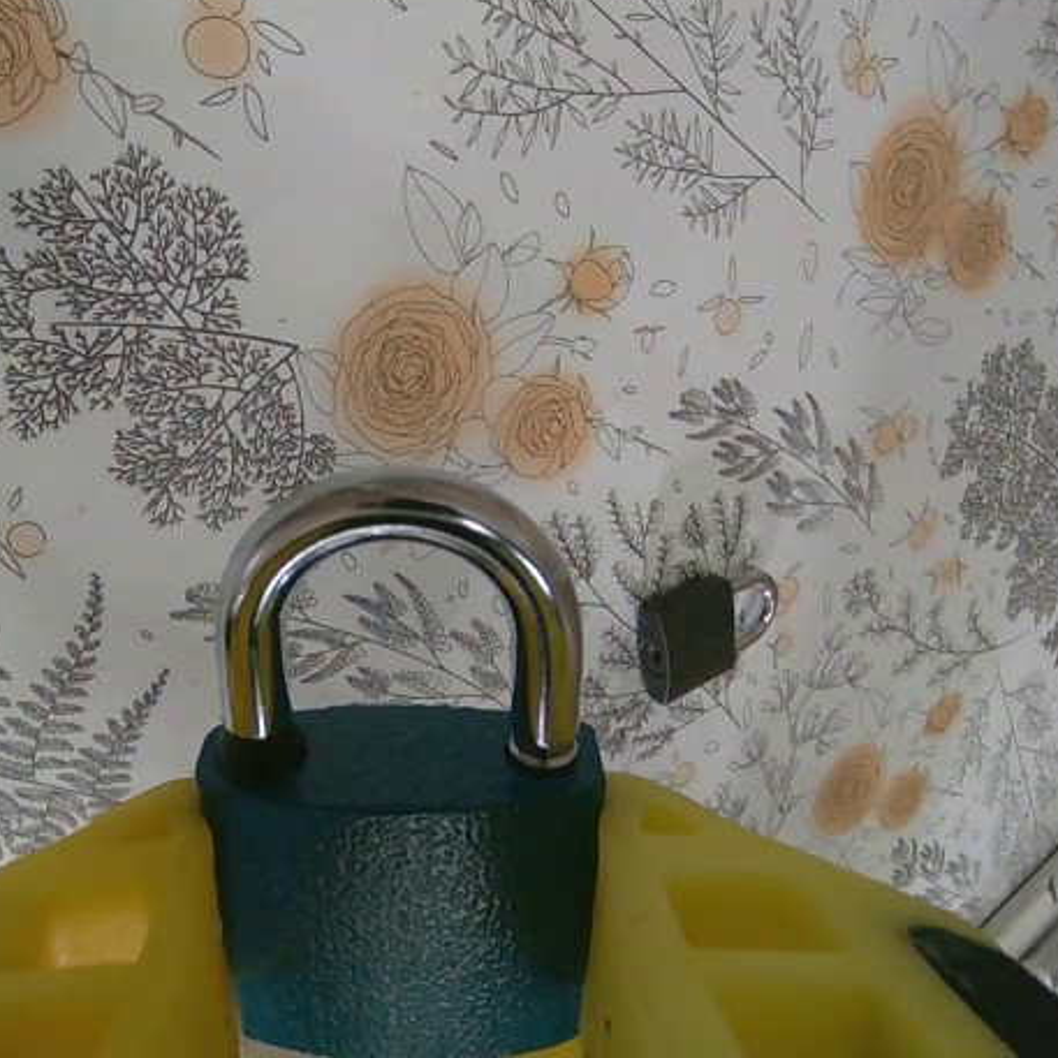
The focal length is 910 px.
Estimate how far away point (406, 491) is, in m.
0.075
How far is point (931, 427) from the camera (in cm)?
30.6
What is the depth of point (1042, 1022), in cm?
5.3
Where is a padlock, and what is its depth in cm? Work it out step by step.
Location: (406, 850)
Edge pixels: (197, 765), (600, 765)
Apparent span = 600 - 197 = 403 px
True span: about 3.8 cm
Depth = focal length * true span / apparent span = 910 * 3.8 / 403 = 8.6 cm
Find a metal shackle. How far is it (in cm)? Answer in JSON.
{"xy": [355, 508], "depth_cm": 7.6}
